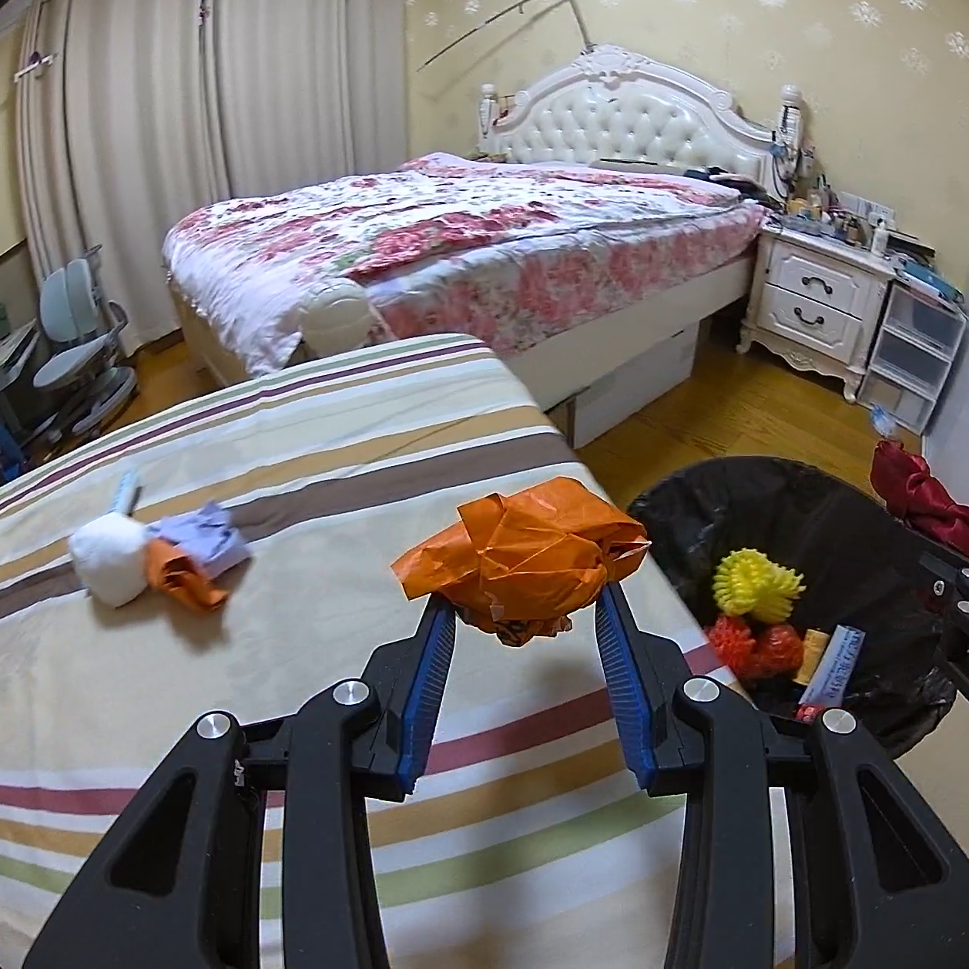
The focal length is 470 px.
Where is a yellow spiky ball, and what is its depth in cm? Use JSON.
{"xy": [756, 581], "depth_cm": 32.6}
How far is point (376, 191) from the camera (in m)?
1.48
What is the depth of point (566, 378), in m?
1.00
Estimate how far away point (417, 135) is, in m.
2.57
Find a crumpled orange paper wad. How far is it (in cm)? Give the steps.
Location: (525, 558)
Endpoints: (476, 499), (568, 617)
Apparent size = sqrt((568 - 476)**2 + (617 - 499)**2) = 150 px
Physical size ~ 3.5 cm
Depth = focal length * physical size / apparent size = 470 * 3.5 / 150 = 11.0 cm
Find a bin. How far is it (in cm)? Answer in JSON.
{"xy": [679, 523], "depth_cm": 34.3}
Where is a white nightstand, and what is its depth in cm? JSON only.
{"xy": [818, 300], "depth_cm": 138.7}
